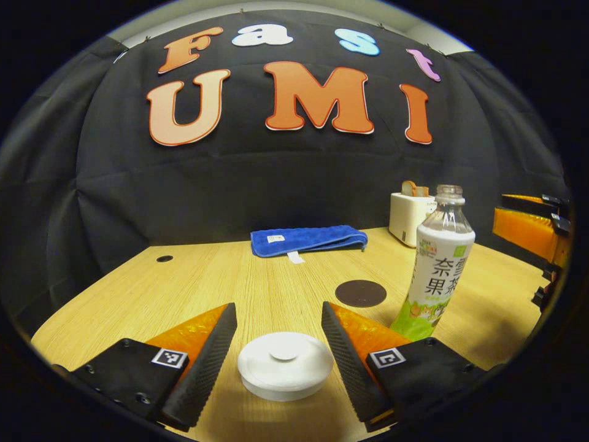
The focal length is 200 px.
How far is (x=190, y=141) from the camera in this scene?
0.529 m

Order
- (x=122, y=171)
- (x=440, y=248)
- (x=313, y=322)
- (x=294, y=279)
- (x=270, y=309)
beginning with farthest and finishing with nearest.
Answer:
1. (x=122, y=171)
2. (x=294, y=279)
3. (x=270, y=309)
4. (x=313, y=322)
5. (x=440, y=248)

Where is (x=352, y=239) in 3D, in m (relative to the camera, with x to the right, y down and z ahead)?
(0.166, 0.059, 0.541)

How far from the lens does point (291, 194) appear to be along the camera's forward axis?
638 millimetres

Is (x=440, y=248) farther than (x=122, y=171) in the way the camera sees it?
No

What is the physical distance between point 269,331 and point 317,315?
83mm

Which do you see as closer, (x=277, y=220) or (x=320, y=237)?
(x=320, y=237)

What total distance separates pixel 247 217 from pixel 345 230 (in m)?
0.323

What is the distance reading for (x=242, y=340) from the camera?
0.221m

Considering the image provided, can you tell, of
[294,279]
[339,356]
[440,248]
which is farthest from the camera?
[294,279]

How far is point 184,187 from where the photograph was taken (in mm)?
575

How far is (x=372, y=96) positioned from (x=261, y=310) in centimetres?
79.1

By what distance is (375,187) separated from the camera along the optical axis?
0.643 metres

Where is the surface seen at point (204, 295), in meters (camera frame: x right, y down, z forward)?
(-0.177, 0.169, 0.336)

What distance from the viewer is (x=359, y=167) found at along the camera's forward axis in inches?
24.31

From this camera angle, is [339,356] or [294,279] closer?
[339,356]

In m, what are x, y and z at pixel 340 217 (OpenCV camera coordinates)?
(0.163, -0.016, 0.678)

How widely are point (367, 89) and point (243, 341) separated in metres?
0.852

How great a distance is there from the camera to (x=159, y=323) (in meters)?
0.224

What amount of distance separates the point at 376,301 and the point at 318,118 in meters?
0.594

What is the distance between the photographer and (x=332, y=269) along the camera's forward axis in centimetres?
44.2

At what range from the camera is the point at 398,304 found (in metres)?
0.279

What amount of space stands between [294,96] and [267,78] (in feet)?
0.397
